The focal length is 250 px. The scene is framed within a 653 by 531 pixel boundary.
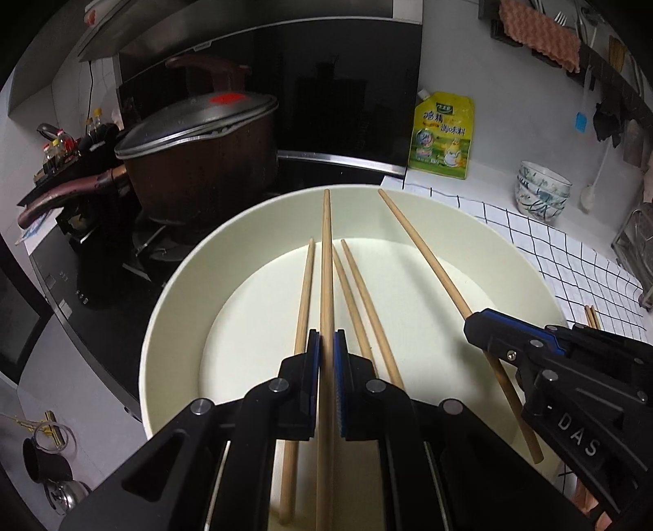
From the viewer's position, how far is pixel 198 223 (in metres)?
0.22

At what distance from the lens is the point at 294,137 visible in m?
0.45

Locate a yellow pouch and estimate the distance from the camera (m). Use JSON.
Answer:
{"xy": [443, 137], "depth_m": 0.398}

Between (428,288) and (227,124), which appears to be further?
(428,288)

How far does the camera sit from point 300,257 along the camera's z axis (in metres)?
0.24

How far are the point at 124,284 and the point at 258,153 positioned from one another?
0.772 feet

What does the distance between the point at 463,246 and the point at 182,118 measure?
0.930 ft

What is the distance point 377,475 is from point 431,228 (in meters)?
0.21

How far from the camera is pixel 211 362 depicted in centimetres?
16.5

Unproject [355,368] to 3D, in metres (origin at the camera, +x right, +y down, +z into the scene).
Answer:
(0.011, 0.036, 0.091)

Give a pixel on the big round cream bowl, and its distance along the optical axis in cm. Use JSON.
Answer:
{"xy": [171, 326], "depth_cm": 13.7}

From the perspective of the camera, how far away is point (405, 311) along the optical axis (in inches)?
7.81

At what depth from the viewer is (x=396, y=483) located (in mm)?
41

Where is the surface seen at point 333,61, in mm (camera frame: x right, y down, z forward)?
(11, -367, 316)

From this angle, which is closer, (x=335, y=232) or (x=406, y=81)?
(x=335, y=232)

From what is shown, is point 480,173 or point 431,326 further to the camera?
point 480,173

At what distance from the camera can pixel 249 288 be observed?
0.693 feet

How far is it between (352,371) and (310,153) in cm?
47.2

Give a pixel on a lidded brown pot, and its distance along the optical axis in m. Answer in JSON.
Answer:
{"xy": [204, 163], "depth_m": 0.182}

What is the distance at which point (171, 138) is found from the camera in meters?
0.15
